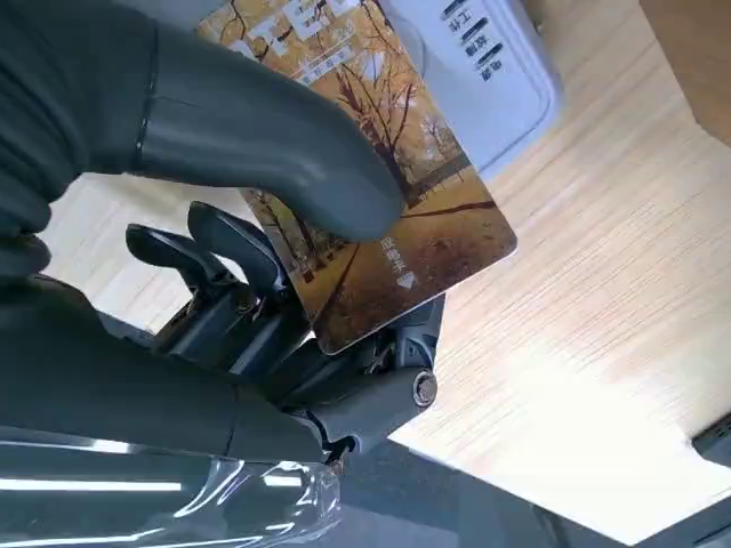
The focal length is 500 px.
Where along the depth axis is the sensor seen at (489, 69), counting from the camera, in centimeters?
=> 13.4 centimeters
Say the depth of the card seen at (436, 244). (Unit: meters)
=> 0.112 meters
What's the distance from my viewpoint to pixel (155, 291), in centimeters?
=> 19.7 centimeters
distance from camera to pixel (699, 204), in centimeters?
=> 20.4 centimeters
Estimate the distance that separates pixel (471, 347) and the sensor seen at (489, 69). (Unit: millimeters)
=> 139 millimeters
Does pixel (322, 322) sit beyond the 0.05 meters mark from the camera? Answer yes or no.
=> yes
